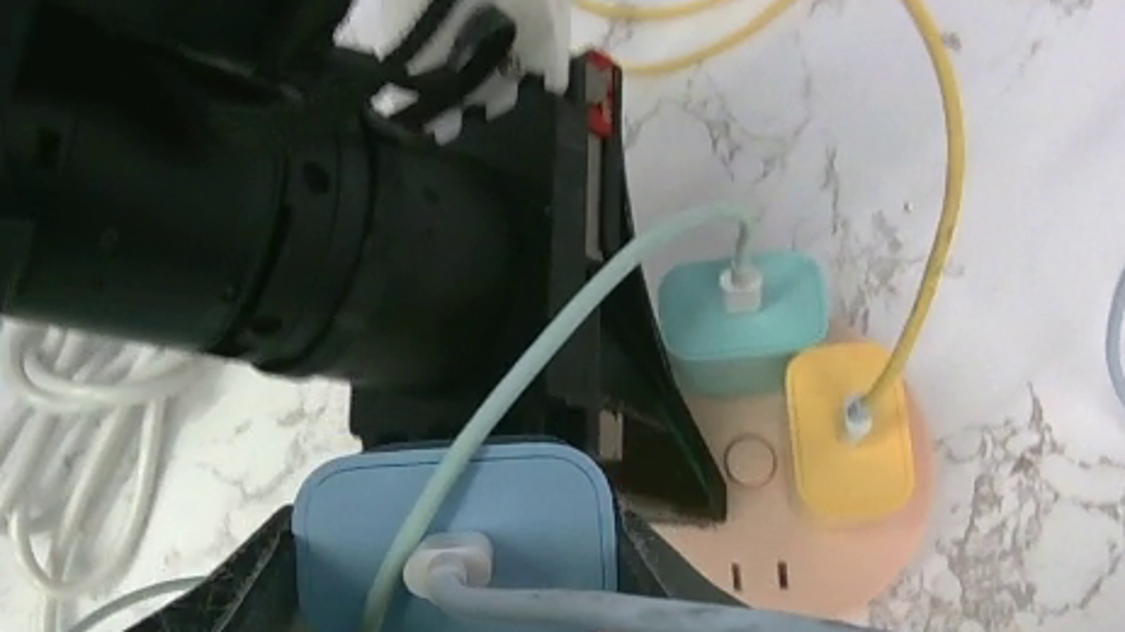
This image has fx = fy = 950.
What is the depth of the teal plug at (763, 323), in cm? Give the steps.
True span: about 4.1 cm
Opposite edges: (664, 335), (826, 316)
Apparent span = sqrt((826 - 664)^2 + (335 - 316)^2) = 163 px
Distance = focal length * true span / apparent span = 950 * 4.1 / 163 = 23.9 cm
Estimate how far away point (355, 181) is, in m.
0.175
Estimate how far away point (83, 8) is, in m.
0.126
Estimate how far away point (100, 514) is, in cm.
36.8
